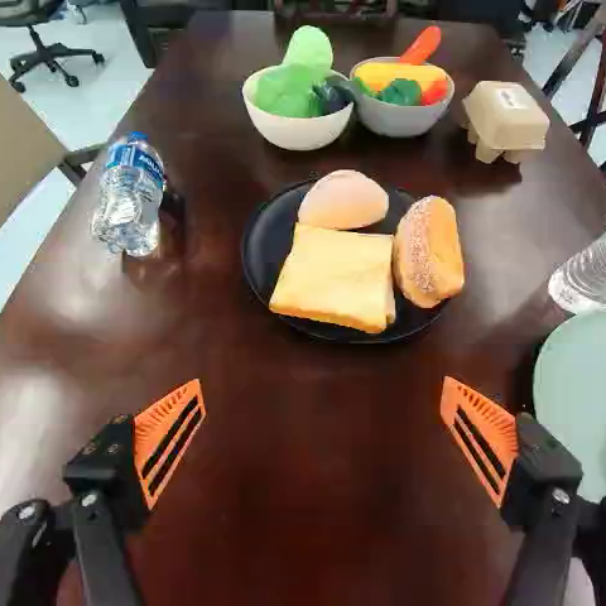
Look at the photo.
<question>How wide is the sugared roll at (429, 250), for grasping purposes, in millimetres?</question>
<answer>71 mm</answer>
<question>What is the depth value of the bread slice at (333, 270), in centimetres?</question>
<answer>30.1 cm</answer>
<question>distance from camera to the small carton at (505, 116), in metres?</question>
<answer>0.428 m</answer>
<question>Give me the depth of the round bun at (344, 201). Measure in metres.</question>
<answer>0.345 m</answer>
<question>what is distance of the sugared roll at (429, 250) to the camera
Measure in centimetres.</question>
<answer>29.7 cm</answer>
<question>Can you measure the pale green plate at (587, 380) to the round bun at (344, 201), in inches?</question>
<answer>12.2 in</answer>
